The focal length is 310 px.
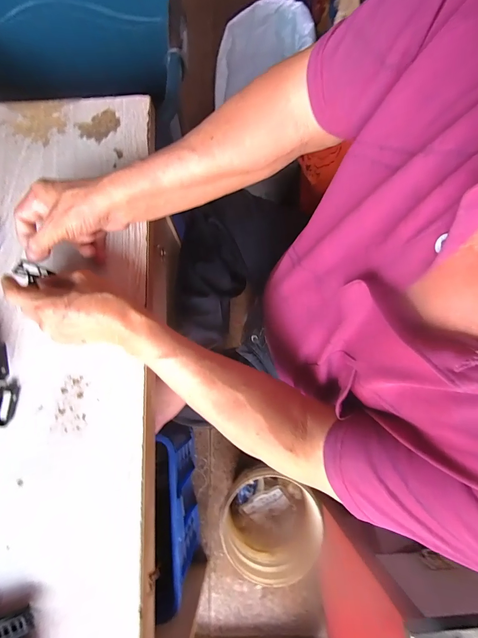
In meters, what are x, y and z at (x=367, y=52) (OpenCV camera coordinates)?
(0.096, -0.198, 0.240)

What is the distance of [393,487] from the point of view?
219 millimetres

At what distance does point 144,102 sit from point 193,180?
0.694ft

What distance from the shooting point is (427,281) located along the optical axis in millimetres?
194

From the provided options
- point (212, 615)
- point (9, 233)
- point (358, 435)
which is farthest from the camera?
point (212, 615)

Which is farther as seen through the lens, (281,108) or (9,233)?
(9,233)

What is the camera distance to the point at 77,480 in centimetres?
34.5

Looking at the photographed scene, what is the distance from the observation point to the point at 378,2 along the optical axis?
0.776 ft

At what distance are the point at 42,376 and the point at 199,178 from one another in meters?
0.294

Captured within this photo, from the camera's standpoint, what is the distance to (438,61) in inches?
7.57

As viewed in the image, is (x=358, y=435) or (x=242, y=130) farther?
(x=242, y=130)

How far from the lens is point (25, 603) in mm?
311

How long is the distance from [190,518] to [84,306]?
882 millimetres

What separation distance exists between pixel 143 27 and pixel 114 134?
0.453 m

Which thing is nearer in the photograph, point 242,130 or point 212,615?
point 242,130

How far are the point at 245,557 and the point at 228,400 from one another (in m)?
0.766

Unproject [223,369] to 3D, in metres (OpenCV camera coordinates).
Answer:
(-0.017, 0.055, 0.333)

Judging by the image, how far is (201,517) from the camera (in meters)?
1.017

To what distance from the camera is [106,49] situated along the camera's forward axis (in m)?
0.740

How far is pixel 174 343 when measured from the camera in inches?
13.04

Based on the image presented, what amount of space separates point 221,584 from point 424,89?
1.249 m

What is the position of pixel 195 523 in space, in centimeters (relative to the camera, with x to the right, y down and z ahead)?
(-14.1, 66.9, 99.2)

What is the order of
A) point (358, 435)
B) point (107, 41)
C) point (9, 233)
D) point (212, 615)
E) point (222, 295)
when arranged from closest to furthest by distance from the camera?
1. point (358, 435)
2. point (9, 233)
3. point (222, 295)
4. point (107, 41)
5. point (212, 615)
